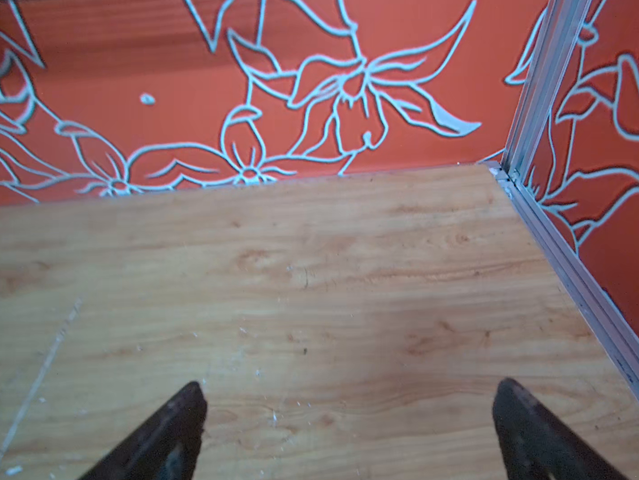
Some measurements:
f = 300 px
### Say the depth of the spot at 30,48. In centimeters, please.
44.9 centimeters.

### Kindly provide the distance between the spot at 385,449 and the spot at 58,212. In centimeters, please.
59.8 centimeters.

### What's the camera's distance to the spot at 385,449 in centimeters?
24.4 centimeters.

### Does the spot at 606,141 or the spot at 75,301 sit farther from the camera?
The spot at 75,301.

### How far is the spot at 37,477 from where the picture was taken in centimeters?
28.1 centimeters.

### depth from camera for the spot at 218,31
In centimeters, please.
42.6 centimeters.

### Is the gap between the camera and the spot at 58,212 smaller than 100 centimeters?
Yep.

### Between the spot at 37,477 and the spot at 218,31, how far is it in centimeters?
48.1 centimeters.

